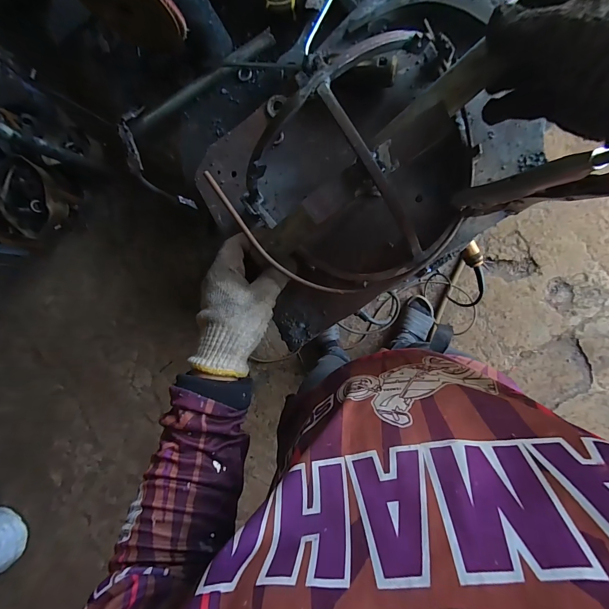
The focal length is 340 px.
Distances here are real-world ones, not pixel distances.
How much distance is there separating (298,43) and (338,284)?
0.295 meters

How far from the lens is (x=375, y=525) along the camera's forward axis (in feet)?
0.639

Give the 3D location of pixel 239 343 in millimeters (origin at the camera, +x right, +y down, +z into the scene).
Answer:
(-62, 38, 326)

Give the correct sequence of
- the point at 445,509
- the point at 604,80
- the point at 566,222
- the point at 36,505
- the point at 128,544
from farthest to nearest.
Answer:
the point at 36,505 → the point at 566,222 → the point at 128,544 → the point at 604,80 → the point at 445,509

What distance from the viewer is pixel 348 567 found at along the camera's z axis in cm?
18.0

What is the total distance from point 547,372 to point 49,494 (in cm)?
210.3

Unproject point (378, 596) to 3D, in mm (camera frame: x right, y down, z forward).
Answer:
(37, 143, 163)

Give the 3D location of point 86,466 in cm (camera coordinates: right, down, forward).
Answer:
(-94.8, 70.6, 145.8)

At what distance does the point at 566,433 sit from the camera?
0.205 meters

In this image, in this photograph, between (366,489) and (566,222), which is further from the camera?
(566,222)

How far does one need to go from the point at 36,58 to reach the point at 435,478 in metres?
2.093

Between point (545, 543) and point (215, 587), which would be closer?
point (545, 543)

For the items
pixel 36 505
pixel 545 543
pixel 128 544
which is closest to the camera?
pixel 545 543

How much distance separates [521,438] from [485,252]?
1.074m

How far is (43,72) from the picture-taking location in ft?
4.840

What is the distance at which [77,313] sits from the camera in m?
1.380

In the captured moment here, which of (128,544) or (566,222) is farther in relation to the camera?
(566,222)

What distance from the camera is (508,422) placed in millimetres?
223

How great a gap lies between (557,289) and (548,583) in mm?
1193

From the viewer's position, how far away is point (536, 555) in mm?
156

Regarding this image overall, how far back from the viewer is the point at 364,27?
0.385m

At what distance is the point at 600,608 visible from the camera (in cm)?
13.1

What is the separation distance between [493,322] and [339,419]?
106.3 cm
